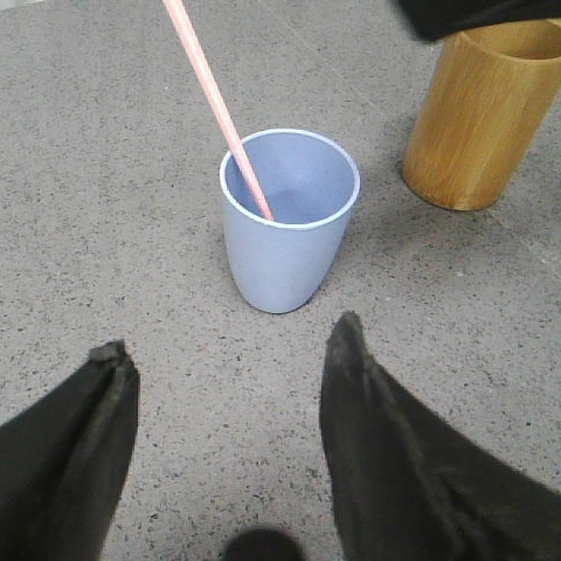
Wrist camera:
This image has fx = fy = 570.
Can I get the width of the blue cup?
[a] 3.6 centimeters [b] 7.0 centimeters [c] 13.4 centimeters [d] 1.9 centimeters
Answer: b
From where this photo was taken, how far away is the thin pale pink chopstick?
[a] 62.3 centimeters [b] 92.4 centimeters [c] 42.0 centimeters [d] 28.3 centimeters
Answer: d
Next: overall length of the blue cup.
[a] 11.2 centimeters [b] 17.3 centimeters
Answer: a
camera to the blue cup distance pls
[a] 69.1 centimeters [b] 36.0 centimeters
Answer: b
Estimate the true distance between the blue cup located at x=307, y=175 and the thin pale pink chopstick located at x=181, y=22.
[a] 12.3 centimeters [b] 19.9 centimeters
Answer: a
